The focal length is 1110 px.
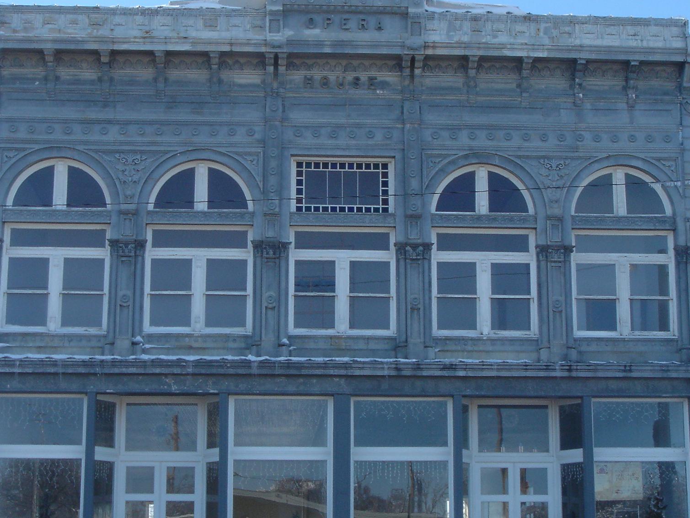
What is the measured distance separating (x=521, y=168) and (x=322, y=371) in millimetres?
5321

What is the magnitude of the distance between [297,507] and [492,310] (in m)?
4.99

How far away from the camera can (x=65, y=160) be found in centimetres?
2033

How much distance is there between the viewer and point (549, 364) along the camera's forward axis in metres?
19.8

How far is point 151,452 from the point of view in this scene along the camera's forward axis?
1987 cm

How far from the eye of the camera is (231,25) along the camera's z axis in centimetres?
2055

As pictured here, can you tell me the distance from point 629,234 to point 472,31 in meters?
4.80

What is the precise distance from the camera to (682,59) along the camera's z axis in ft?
68.7

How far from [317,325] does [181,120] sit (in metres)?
4.55

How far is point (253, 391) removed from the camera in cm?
1949

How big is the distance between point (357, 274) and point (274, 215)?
1.85 meters

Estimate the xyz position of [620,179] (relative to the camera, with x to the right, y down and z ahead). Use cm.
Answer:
(519, -149, 2095)

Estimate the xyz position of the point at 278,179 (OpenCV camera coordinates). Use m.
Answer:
(-1.21, -1.45, 20.28)

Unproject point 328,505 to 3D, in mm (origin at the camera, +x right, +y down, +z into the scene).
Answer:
(-298, 4329, 19464)

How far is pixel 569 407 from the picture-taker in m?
20.3

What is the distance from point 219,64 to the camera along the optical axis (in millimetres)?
20590

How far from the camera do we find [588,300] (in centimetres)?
2050

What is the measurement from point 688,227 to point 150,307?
10004 millimetres
